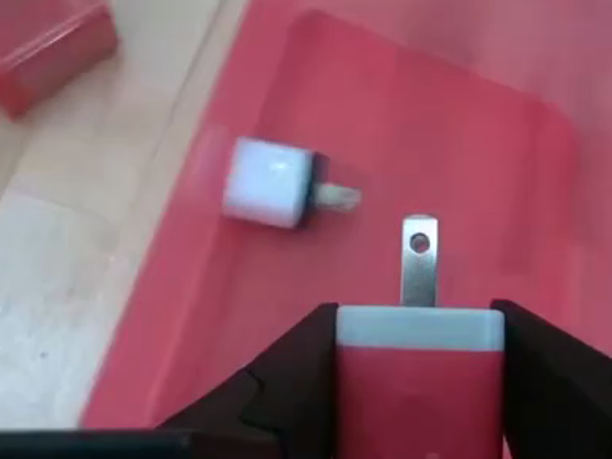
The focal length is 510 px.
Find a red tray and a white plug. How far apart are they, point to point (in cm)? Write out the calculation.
Red tray: at (576, 184), depth ≈ 27.3 cm
White plug: at (271, 184), depth ≈ 19.3 cm
Gap in the image plane ≈ 14.7 cm
Depth gap = 27.3 - 19.3 = 8.0 cm
Distance = sqrt(gap in the image plane^2 + depth gap^2) = sqrt(14.7^2 + 8.0^2) = 16.7 cm
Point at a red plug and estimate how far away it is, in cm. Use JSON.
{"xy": [419, 405], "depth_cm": 8.4}
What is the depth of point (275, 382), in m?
0.069
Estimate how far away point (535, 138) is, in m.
0.274
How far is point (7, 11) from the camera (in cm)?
18.4
